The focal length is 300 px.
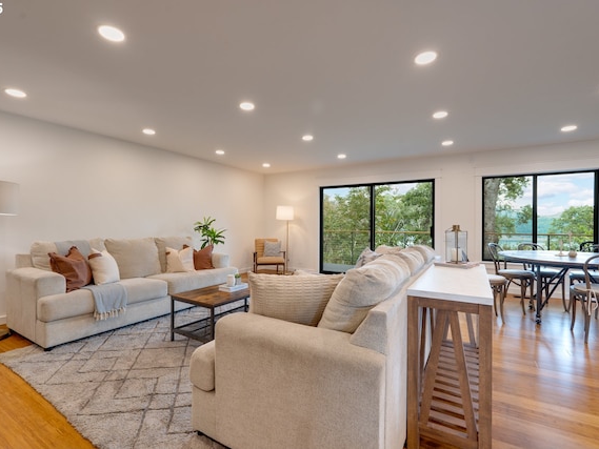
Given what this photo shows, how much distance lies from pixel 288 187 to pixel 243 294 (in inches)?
166

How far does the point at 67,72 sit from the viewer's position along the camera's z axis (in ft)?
7.96

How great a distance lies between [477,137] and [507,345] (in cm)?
279

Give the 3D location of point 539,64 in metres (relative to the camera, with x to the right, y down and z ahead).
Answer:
(1.83, -1.23, 2.36)

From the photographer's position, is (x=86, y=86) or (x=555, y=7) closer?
(x=555, y=7)

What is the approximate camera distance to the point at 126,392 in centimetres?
204

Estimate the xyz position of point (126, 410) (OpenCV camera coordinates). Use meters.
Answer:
(-1.08, 1.16, 1.85)

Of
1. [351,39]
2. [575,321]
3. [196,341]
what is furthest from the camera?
[575,321]

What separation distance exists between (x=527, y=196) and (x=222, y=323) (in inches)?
216

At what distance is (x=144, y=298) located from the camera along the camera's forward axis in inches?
132

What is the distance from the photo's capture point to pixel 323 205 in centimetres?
679

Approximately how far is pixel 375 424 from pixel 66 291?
309 centimetres

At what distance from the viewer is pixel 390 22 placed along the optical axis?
6.05 feet

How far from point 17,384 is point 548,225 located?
22.0ft

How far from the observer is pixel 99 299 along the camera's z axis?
2907 millimetres

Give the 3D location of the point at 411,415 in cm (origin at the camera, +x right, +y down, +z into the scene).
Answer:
(58, 101, 160)

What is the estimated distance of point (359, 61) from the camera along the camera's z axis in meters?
2.29

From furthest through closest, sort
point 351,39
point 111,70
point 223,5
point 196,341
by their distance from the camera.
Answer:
point 196,341 → point 111,70 → point 351,39 → point 223,5

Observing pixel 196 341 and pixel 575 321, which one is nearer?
pixel 196 341

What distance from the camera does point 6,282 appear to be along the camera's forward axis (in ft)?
10.1

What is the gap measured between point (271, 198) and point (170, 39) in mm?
5292

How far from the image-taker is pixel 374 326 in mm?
1251

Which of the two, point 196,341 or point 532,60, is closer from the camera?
point 532,60
